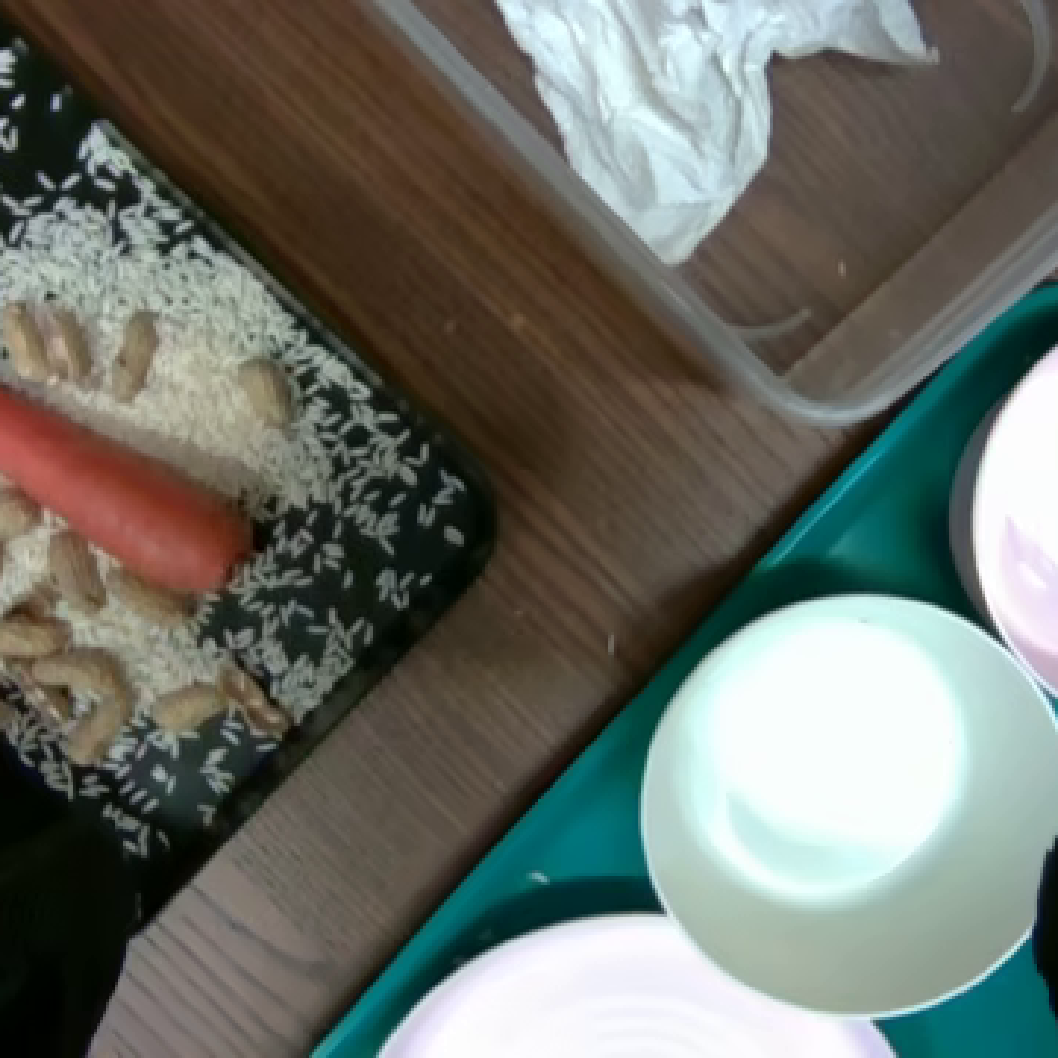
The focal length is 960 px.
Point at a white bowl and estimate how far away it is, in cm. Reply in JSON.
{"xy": [856, 768], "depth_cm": 29.6}
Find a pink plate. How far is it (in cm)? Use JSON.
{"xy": [595, 988], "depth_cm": 30.6}
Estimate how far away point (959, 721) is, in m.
0.29
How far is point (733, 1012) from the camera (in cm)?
30.5
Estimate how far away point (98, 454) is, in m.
0.28
